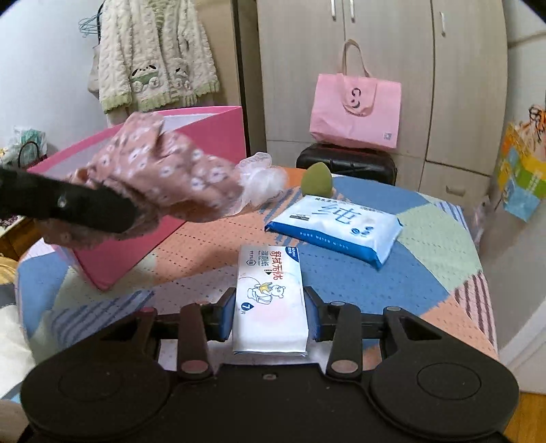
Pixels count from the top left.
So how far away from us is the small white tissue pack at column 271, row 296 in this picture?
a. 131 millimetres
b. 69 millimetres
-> a
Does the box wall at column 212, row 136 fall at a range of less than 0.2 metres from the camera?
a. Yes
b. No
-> b
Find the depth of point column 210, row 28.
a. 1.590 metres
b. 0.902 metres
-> b
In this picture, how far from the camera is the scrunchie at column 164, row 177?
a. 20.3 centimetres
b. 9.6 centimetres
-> b
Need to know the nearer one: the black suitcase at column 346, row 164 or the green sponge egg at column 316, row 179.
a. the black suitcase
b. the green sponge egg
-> b
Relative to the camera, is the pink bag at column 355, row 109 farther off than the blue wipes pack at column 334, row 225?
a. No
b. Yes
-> b
